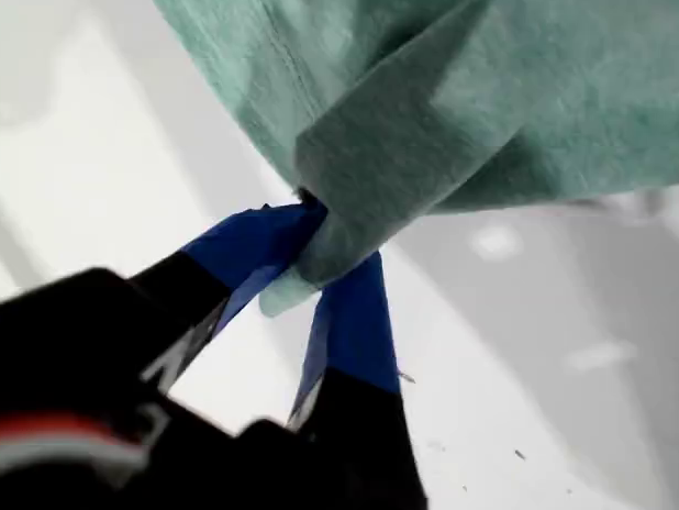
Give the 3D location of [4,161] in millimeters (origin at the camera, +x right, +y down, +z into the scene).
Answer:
(-134, -38, 216)

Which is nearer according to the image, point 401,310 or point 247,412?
point 401,310

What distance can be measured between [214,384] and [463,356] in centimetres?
12.8

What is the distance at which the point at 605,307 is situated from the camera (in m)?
0.13

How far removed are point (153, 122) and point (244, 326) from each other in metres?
0.08

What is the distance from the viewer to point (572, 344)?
141mm

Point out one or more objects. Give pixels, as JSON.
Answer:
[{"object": "cloth", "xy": [478, 98]}]

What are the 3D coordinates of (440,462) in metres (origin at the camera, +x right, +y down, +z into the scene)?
(0.037, 0.076, 0.199)

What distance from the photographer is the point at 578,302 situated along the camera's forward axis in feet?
0.44

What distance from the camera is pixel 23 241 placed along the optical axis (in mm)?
249

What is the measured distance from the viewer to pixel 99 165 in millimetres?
189

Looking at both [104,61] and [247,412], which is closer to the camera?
[104,61]

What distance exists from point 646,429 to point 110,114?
181mm

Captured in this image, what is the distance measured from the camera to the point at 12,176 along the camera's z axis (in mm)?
220

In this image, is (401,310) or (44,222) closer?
(401,310)

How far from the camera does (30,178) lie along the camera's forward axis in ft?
0.70

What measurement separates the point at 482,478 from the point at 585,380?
0.217 feet

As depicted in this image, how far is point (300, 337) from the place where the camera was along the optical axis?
19.5cm
